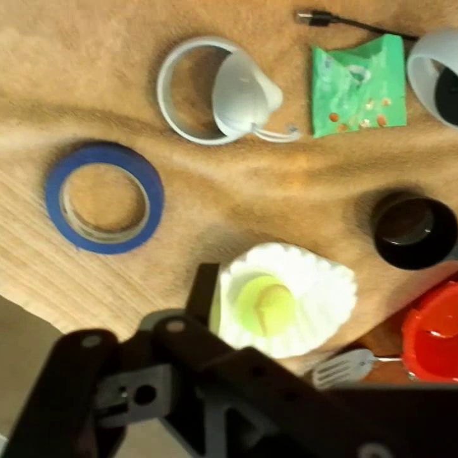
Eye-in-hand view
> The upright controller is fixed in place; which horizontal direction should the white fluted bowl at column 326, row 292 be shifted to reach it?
left
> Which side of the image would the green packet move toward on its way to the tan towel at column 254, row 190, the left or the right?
left
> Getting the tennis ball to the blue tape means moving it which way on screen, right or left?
left
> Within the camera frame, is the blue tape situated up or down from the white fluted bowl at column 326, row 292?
up
